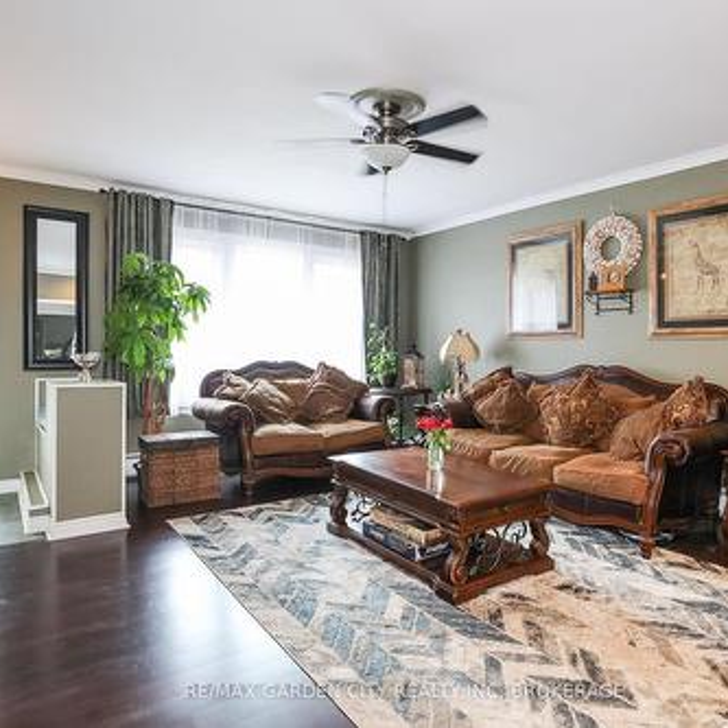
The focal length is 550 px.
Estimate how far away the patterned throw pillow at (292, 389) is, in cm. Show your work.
Edges: (271, 382), (310, 382)
Actual size ≈ 38.1 cm
Size in pixels = 310 - 271 = 39 px
Distance = focal length · actual size / size in pixels = 550 · 38.1 / 39 = 537.3 cm
